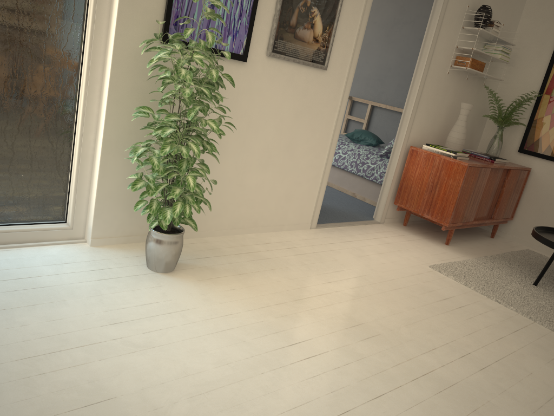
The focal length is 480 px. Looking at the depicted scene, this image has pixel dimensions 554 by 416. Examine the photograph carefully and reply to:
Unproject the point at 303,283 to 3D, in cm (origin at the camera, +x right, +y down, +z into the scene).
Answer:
(15, 45, 271)

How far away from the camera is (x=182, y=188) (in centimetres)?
236

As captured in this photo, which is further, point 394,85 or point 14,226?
point 394,85

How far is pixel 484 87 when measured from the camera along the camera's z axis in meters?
4.56

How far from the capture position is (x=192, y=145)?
7.14 feet

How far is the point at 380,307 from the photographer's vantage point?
2614mm

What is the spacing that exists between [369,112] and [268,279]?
151 inches

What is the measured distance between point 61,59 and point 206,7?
74 cm

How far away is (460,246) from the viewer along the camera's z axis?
4.13 meters

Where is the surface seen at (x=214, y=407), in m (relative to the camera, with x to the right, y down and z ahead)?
(-0.21, 0.68, 1.60)

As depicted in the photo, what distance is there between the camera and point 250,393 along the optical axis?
1.71 m

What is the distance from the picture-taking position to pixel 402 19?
18.5 ft

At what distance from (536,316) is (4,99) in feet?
10.3

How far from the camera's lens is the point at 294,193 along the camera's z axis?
346 centimetres

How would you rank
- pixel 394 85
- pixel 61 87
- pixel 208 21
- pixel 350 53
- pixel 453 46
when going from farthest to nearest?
pixel 394 85, pixel 453 46, pixel 350 53, pixel 208 21, pixel 61 87

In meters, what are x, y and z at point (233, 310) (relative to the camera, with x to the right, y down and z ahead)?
(-0.20, 0.50, 2.25)

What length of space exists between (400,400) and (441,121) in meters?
3.11

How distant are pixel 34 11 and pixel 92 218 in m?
1.02

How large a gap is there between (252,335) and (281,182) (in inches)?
57.2

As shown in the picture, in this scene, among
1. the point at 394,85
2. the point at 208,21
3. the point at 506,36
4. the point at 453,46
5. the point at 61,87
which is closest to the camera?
the point at 61,87

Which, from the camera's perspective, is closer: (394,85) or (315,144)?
(315,144)

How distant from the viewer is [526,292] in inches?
130

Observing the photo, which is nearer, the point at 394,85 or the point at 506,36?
the point at 506,36
